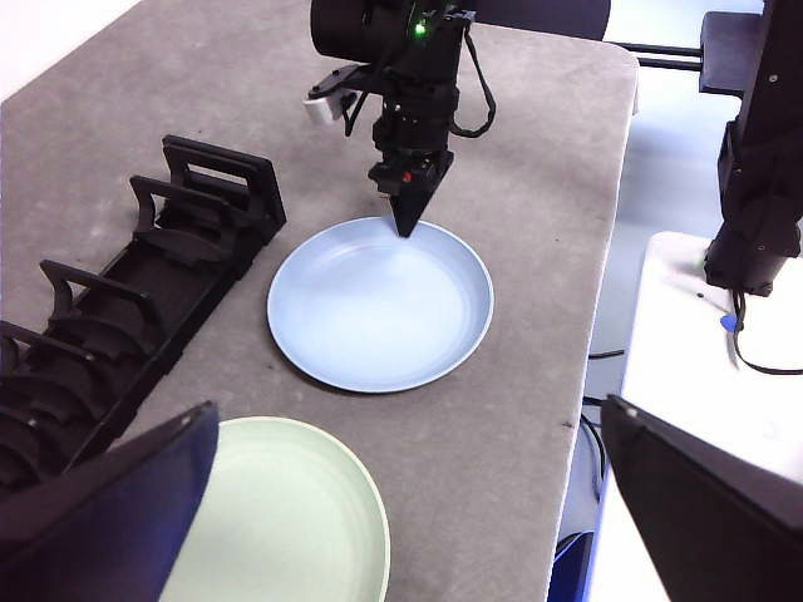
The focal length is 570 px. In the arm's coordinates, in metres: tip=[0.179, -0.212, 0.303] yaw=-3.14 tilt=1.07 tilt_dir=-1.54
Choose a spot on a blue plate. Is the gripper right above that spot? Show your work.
Blue plate: at (378, 307)
Spot straight below the gripper: below the picture
Gap right in the picture: about -0.047 m
Gap up in the picture: about 0.273 m
Picture right, in the arm's axes = (cos(yaw), sin(yaw)) = (cos(-3.14), sin(-3.14)) = (-1.000, -0.002)
Picture up, in the arm's axes = (-sin(yaw), cos(yaw)) = (0.002, -1.000)
Move = gap right * picture right + gap up * picture up = -0.047 * (-1.000, -0.002) + 0.273 * (0.002, -1.000) = (0.048, -0.273) m
New position = tip + move = (0.179, -0.212) + (0.048, -0.273) = (0.227, -0.485) m
Distance to move = sqrt(0.048^2 + (-0.273)^2) = 0.277 m
Lined up (within 0.02 m)? 0.277 >= 0.02, so no
